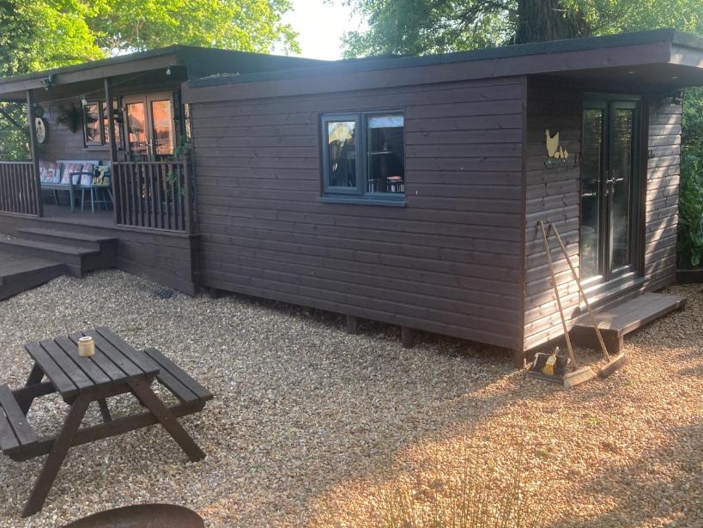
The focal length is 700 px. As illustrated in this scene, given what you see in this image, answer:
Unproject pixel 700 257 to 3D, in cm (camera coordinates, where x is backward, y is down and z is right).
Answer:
(-870, -8, 435)

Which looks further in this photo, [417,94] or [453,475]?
[417,94]

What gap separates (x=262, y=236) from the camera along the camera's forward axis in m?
7.59

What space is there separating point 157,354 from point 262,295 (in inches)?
107

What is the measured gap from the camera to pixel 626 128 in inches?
276

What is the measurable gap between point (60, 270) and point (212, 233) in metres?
2.40

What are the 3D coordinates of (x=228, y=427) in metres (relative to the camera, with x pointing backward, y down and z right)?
(-4.81, 1.12, -0.84)

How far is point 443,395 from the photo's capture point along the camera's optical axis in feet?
17.5

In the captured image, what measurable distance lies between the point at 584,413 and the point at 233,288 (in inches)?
172

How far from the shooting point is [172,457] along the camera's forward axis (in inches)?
173

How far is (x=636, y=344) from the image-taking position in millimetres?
6375

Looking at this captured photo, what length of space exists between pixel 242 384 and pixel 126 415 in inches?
37.2

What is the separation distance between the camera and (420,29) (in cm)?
1359

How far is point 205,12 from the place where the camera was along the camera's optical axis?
2337 centimetres

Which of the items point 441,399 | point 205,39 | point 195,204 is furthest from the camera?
point 205,39

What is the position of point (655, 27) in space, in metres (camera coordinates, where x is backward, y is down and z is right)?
(-11.63, -3.98, 5.10)

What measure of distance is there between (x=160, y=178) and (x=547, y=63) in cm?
527

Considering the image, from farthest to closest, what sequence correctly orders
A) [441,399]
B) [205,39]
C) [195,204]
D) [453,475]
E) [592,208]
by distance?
[205,39], [195,204], [592,208], [441,399], [453,475]

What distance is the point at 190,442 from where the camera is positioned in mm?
4286

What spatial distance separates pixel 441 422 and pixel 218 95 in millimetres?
4631

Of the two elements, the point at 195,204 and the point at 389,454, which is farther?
the point at 195,204

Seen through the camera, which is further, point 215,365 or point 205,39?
point 205,39

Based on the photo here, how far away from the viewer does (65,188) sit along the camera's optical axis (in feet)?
40.8
